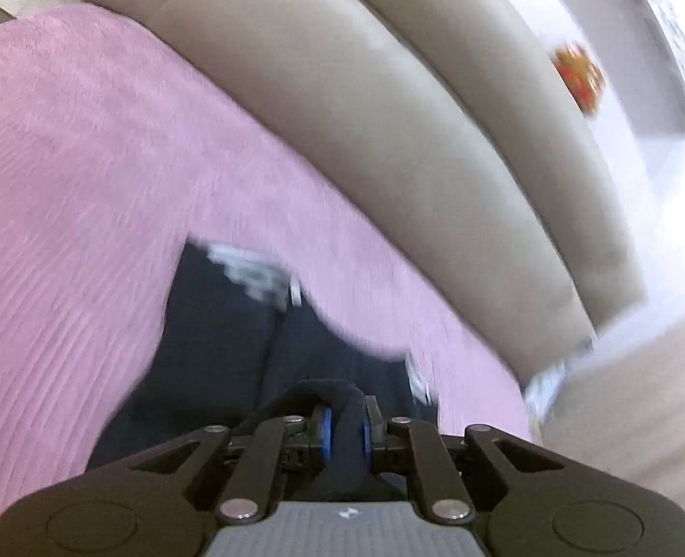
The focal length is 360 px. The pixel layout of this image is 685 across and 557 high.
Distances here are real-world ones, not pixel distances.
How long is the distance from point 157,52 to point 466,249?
867 millimetres

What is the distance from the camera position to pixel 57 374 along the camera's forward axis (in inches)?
8.59

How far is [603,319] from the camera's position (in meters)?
1.075

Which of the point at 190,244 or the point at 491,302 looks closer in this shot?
the point at 190,244

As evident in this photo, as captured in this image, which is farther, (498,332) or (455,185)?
(498,332)

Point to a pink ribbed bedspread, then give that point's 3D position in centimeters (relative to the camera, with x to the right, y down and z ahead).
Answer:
[58,190], at (-30.7, -10.2, 29.3)

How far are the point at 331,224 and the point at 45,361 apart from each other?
0.588 m

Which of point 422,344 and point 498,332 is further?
point 498,332

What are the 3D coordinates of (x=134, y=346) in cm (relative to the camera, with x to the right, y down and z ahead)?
(-19.4, 6.0, 29.3)

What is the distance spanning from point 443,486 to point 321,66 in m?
0.757

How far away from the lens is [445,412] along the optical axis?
0.694 m

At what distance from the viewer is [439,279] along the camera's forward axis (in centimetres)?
95.7

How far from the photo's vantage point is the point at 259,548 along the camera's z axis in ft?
0.146

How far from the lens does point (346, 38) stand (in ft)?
2.040

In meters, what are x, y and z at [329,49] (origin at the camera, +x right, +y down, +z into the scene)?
(-0.028, -0.466, 0.629)

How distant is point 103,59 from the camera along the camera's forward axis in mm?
432

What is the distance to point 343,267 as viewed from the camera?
0.678 metres

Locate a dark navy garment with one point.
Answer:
[222, 340]

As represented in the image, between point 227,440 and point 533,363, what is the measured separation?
4.474ft
